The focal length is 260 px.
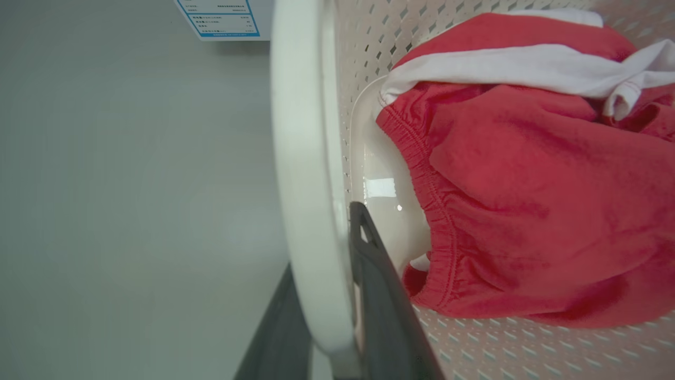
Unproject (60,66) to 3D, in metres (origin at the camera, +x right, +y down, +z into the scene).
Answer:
(-0.293, -0.141, 0.253)

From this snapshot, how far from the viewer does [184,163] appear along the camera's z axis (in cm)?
26.1

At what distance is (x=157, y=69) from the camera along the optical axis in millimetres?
271

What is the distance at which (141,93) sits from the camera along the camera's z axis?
0.266 meters

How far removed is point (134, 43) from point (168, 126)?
101 millimetres

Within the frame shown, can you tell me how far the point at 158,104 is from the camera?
0.881 feet

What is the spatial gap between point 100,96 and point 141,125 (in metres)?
0.053

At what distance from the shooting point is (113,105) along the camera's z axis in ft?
0.851

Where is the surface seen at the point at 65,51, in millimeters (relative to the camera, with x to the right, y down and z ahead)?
(-291, -158, 254)

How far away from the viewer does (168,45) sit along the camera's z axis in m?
0.275

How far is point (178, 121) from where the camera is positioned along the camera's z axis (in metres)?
0.269

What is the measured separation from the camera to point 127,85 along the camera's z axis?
26.5 cm

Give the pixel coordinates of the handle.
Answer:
[301, 158]
